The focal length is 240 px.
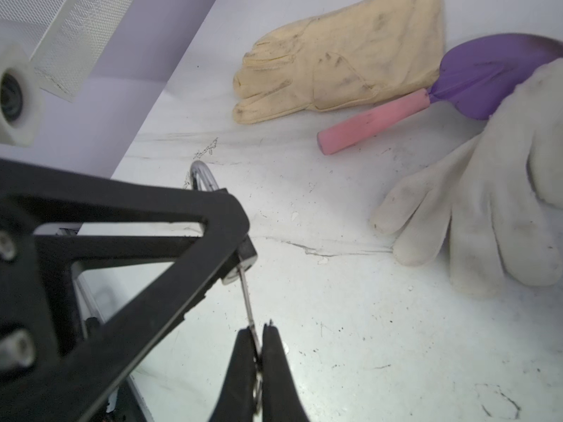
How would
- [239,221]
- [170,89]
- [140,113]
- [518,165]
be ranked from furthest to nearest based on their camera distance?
1. [140,113]
2. [170,89]
3. [518,165]
4. [239,221]

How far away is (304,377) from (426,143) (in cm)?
24.1

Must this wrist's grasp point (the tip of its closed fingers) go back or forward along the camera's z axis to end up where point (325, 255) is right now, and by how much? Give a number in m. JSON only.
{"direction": "forward", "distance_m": 0.158}

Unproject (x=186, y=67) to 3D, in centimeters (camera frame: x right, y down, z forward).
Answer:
(-17.1, -24.1, 40.1)

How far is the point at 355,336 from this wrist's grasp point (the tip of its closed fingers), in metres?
0.166

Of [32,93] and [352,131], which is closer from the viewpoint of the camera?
[32,93]

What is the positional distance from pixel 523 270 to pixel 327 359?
0.544 feet

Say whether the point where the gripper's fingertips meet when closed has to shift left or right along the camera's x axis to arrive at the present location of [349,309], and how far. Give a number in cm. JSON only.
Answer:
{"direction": "right", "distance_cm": 7.5}

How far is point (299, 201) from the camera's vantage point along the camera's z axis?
276 millimetres

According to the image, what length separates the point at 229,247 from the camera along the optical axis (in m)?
0.076

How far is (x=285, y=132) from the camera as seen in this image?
30.1 cm

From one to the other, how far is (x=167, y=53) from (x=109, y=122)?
0.166 m

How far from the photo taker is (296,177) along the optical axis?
28.3 cm

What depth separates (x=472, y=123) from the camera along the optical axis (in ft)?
0.774

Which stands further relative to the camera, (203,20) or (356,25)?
(203,20)

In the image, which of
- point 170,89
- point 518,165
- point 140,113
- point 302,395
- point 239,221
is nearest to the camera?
point 239,221

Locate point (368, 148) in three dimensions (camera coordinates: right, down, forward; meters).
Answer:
(0.090, -0.063, 0.262)

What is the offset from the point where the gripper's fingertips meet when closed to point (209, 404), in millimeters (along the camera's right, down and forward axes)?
(-68, 151, 164)

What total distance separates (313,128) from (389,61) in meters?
0.101

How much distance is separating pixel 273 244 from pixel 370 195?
0.373 feet

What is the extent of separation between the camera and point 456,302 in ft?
0.695

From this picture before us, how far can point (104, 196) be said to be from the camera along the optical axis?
0.197 feet

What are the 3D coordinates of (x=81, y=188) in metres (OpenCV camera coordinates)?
(-0.053, -0.006, 0.057)

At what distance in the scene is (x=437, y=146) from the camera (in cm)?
24.1

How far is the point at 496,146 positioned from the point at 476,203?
43mm

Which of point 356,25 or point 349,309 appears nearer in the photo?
point 349,309

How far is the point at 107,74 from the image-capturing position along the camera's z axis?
36.8 cm
